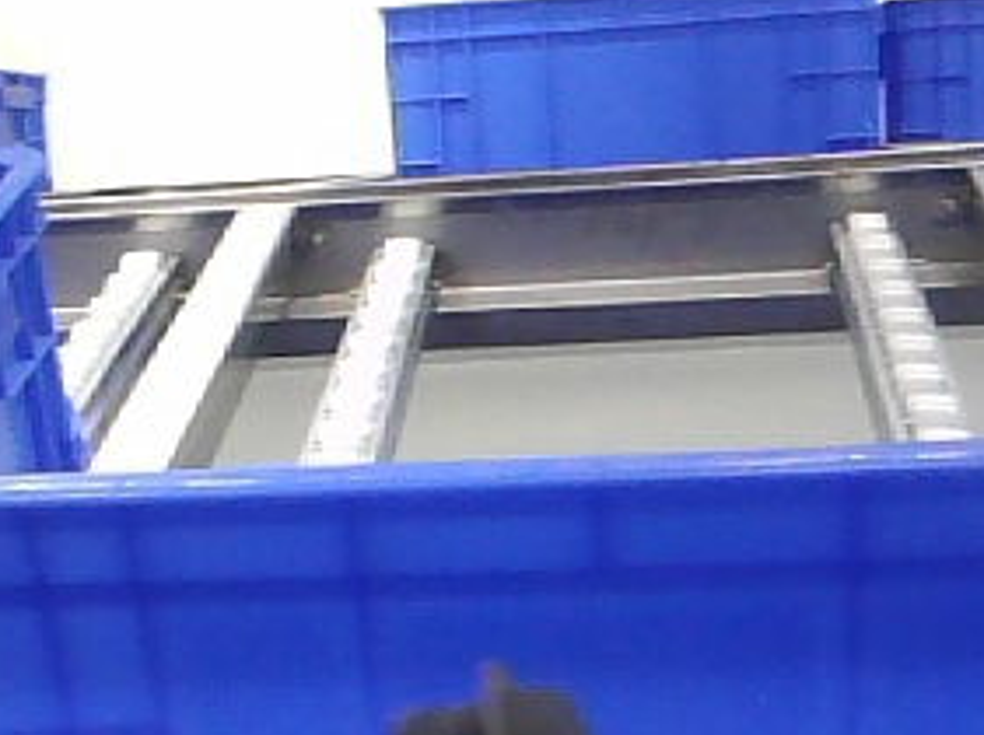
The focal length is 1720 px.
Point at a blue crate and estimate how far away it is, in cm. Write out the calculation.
Location: (698, 68)
Edge pixels: (393, 95), (875, 60)
Apparent size = sqrt((875 - 393)^2 + (95 - 60)^2) = 483 px
Real size: about 42.0 cm
Depth = focal length * real size / apparent size = 1720 * 42.0 / 483 = 149.6 cm
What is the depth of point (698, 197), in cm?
115.0
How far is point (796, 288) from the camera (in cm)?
113.5
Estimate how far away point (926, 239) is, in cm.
114.0
